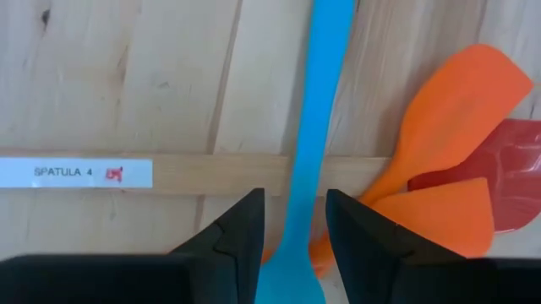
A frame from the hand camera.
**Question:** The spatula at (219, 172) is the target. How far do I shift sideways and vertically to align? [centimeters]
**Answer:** left: 3.4 cm, up: 0.4 cm

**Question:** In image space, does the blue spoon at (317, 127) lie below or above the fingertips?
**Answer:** above

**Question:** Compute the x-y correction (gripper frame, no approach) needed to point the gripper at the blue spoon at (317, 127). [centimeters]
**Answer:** right: 1.0 cm, up: 2.3 cm

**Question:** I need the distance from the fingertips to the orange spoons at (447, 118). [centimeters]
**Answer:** 7.7 cm

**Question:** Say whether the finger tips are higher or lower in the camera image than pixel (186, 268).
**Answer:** higher

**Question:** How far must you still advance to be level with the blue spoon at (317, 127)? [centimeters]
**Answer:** 2.7 cm

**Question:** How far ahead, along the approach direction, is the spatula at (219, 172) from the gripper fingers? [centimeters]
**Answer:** 1.7 cm

